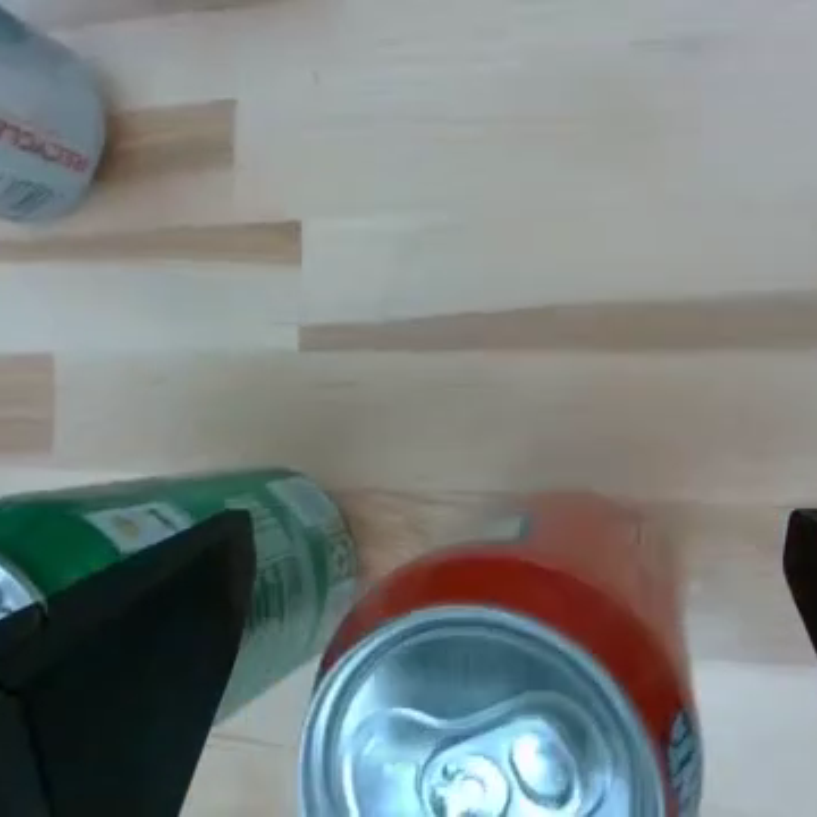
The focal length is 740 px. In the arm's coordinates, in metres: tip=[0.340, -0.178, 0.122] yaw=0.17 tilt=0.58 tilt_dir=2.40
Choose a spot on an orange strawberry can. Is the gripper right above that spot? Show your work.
Orange strawberry can: at (502, 679)
Going straight down, the gripper lands at: (557, 536)
Error right in the image: about -0.001 m
Error up in the image: about -0.019 m
Image right, in the arm's axes = (cos(yaw), sin(yaw)) = (cos(0.17), sin(0.17)) = (0.986, 0.169)
Image up, in the arm's axes = (-sin(yaw), cos(yaw)) = (-0.169, 0.986)
Move = error right * image right + error up * image up = -0.001 * (0.986, 0.169) + (-0.019) * (-0.169, 0.986) = (0.002, -0.019) m
Goal = tip + move = (0.340, -0.178) + (0.002, -0.019) = (0.342, -0.197) m
Distance to move = sqrt(0.002^2 + (-0.019)^2) = 0.019 m
Lined up (within 0.02 m)? 0.019 < 0.02, so yes
